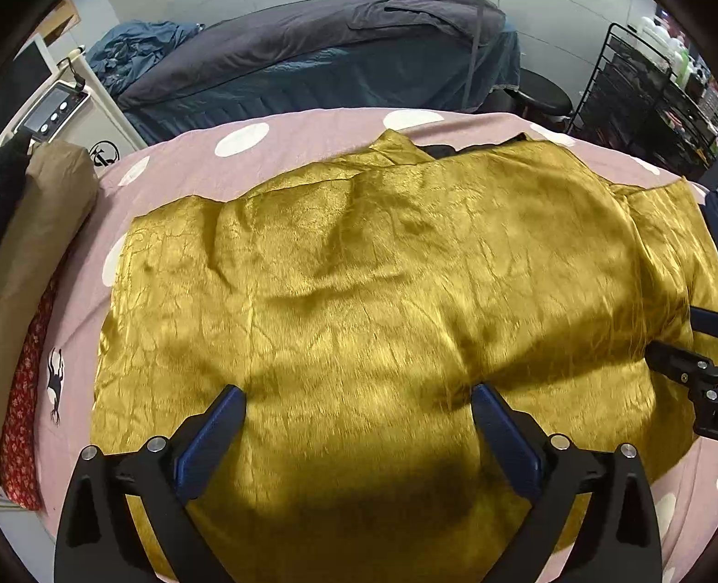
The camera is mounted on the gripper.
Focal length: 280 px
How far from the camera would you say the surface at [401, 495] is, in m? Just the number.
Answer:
0.08
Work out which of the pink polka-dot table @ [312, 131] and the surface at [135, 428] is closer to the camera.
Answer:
surface at [135, 428]
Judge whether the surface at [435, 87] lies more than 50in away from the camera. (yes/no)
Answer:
No
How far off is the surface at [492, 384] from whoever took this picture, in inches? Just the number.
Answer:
4
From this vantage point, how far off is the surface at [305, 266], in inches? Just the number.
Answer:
5
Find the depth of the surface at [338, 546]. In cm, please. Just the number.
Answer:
7
